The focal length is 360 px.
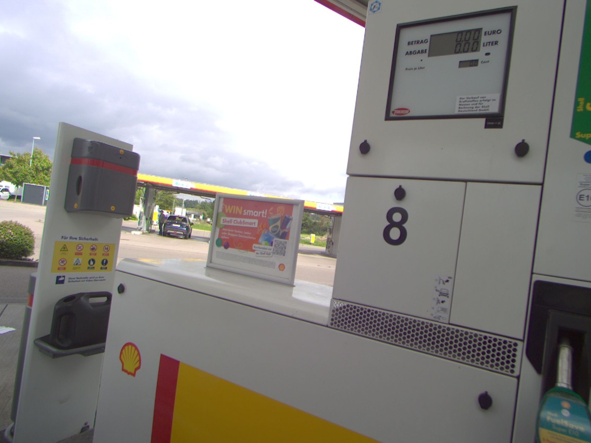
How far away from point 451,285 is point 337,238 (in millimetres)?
11368

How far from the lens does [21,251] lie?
8226 mm

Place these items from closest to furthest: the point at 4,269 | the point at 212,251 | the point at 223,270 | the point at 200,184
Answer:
the point at 4,269, the point at 223,270, the point at 212,251, the point at 200,184

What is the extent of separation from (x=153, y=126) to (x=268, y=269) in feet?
44.4

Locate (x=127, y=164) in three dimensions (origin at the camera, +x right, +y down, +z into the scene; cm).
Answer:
(-93, -30, 204)

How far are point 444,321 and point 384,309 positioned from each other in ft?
4.59

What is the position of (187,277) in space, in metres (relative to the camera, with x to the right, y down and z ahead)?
(-3.12, 1.57, 10.54)

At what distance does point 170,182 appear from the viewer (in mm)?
23695

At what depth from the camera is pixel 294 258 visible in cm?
2272

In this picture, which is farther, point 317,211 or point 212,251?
point 317,211

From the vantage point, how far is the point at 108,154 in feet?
6.48

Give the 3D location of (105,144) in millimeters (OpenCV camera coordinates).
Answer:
(-1107, -433, 2153)

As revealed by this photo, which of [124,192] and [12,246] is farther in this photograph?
[12,246]

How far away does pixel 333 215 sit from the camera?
30.6m

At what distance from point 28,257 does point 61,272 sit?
4.36 ft

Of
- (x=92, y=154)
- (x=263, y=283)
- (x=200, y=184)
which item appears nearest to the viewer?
(x=92, y=154)

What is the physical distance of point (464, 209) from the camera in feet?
79.6

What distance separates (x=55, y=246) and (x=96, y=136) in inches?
539

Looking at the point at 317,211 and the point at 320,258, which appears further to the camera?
the point at 317,211

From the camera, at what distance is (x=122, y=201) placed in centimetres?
201

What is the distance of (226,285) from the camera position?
8981 millimetres

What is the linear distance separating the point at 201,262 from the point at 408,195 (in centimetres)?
2214

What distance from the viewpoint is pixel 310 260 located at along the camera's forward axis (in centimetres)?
2336
